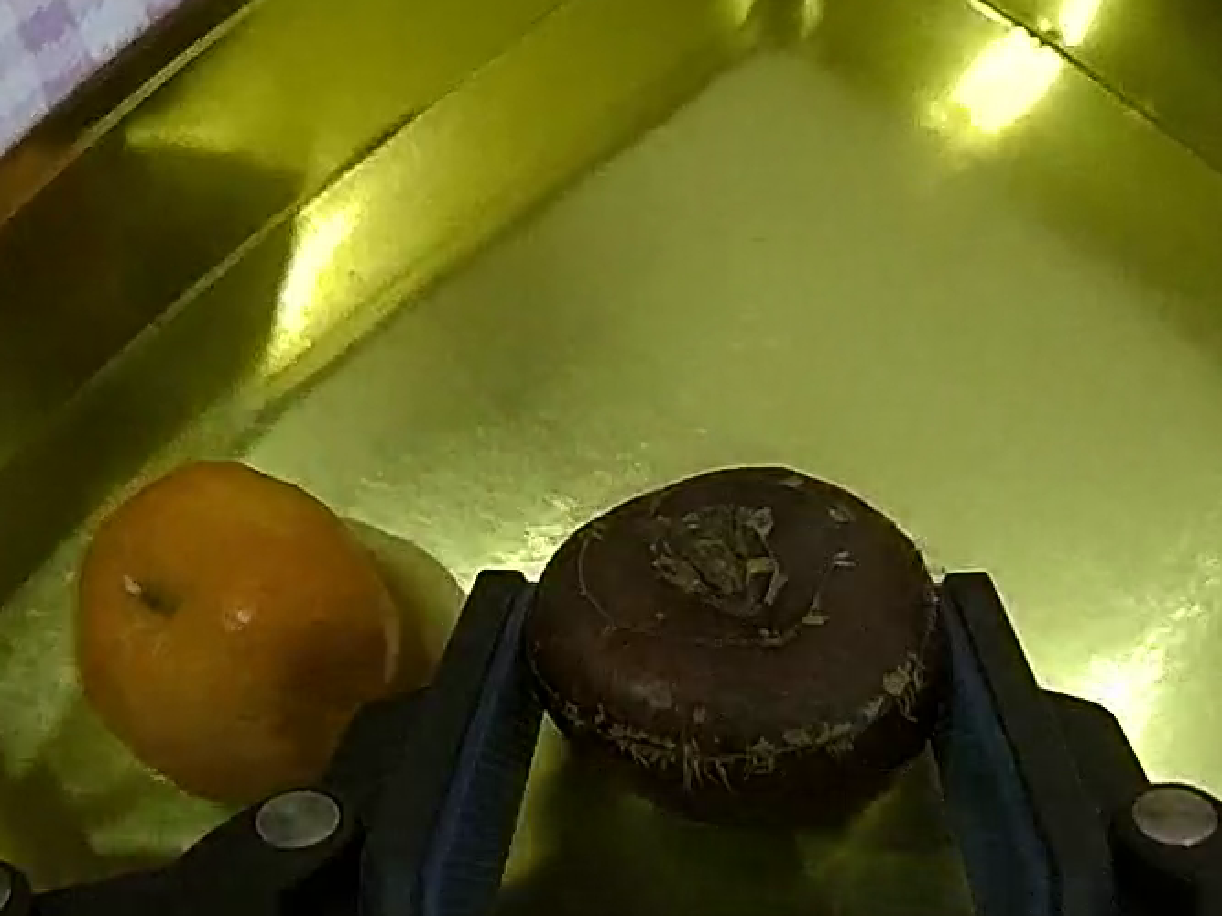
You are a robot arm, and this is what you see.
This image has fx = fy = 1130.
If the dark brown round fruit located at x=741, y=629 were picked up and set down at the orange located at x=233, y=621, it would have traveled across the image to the left.
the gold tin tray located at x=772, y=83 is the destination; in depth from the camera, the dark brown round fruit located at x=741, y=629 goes farther
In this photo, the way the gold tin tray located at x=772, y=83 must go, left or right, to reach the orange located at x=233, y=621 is left.
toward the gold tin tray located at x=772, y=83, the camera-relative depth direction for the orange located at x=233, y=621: farther
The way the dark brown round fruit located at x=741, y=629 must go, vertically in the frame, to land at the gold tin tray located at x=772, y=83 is up.
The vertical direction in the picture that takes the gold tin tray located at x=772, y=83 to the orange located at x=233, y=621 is down.
